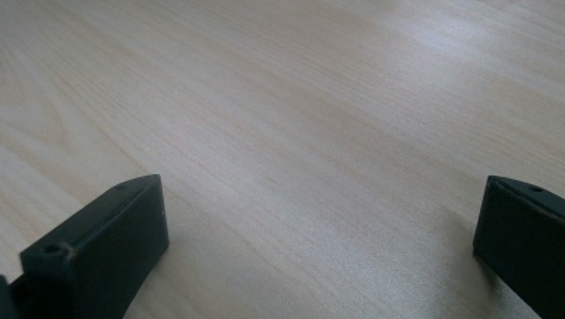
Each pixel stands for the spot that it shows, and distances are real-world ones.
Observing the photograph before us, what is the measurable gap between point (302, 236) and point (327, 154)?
31 mm

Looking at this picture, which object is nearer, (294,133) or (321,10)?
(294,133)

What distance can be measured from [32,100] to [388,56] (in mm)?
147

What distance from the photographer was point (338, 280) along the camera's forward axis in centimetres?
9.0

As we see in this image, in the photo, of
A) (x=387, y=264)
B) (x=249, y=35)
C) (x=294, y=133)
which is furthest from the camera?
(x=249, y=35)

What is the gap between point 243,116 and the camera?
121mm

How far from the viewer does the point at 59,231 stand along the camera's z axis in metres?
0.058

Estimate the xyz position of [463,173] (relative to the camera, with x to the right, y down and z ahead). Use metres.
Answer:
(0.062, 0.005, 0.107)

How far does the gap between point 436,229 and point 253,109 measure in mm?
76

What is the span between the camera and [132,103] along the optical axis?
0.126 meters

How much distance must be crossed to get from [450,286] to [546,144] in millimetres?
68

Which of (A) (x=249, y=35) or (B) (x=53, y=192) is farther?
(A) (x=249, y=35)

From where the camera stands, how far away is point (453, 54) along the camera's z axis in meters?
0.137

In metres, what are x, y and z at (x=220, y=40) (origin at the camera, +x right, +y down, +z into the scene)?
(-0.028, -0.054, 0.145)

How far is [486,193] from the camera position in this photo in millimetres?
77

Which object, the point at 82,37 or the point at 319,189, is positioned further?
the point at 82,37

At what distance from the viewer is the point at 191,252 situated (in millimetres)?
95

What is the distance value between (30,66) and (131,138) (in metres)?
0.065

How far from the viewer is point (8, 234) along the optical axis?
0.325 ft

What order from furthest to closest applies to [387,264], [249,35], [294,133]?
1. [249,35]
2. [294,133]
3. [387,264]

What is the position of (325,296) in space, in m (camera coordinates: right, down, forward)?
(0.012, 0.038, 0.088)

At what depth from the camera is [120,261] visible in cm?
6.5

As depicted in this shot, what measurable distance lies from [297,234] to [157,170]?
53mm
